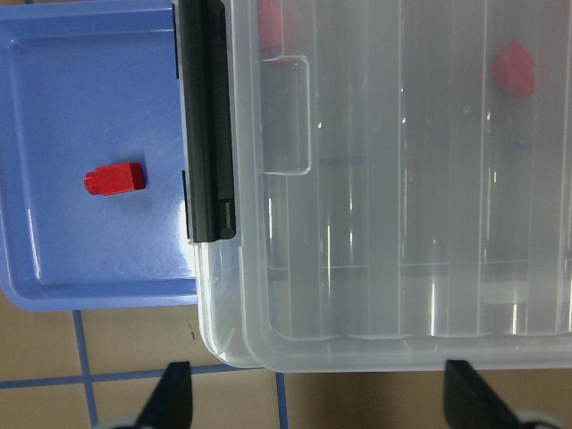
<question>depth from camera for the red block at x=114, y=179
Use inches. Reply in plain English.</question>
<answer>Along the camera's viewing axis, the red block at x=114, y=179 is 17.8 inches out.</answer>
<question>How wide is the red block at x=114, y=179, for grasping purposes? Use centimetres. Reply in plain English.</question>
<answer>In reality, the red block at x=114, y=179 is 3.1 centimetres wide.</answer>
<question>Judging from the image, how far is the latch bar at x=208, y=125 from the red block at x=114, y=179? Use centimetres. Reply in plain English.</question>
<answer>A string stretched from the latch bar at x=208, y=125 to the red block at x=114, y=179 would measure 19.8 centimetres.</answer>
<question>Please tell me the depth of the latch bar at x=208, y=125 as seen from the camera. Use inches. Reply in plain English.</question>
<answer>Looking through the camera, the latch bar at x=208, y=125 is about 12.1 inches away.</answer>
